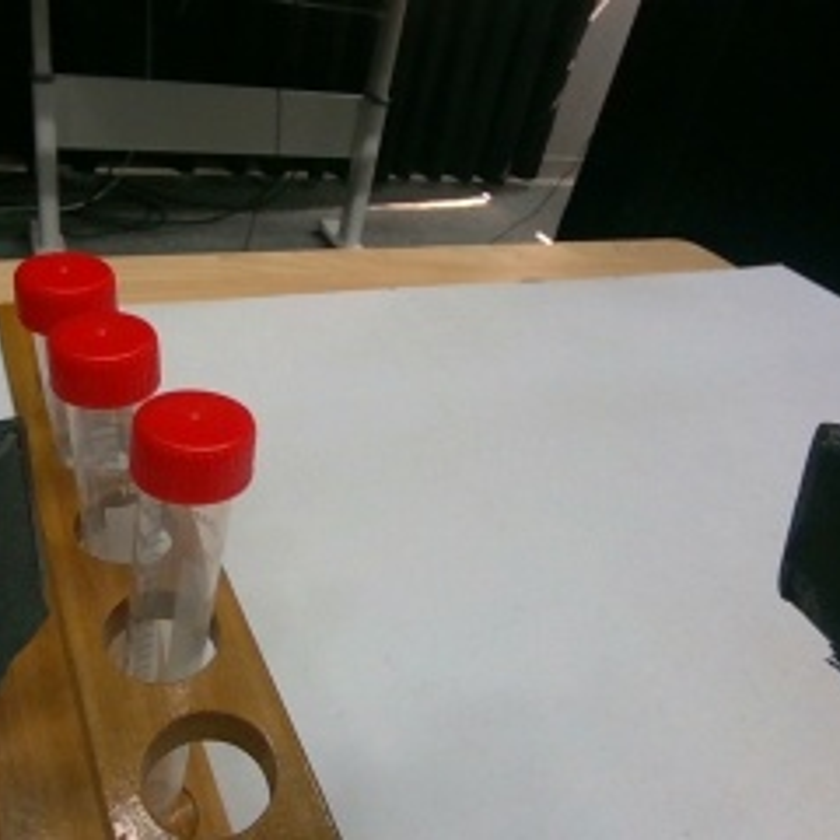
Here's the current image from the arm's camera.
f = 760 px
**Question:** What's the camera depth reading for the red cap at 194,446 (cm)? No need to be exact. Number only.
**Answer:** 12

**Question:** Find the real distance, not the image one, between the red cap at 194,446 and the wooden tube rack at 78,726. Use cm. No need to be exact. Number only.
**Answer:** 6

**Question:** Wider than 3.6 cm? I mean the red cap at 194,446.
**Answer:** no

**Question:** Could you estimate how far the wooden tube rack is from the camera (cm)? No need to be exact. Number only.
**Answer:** 14

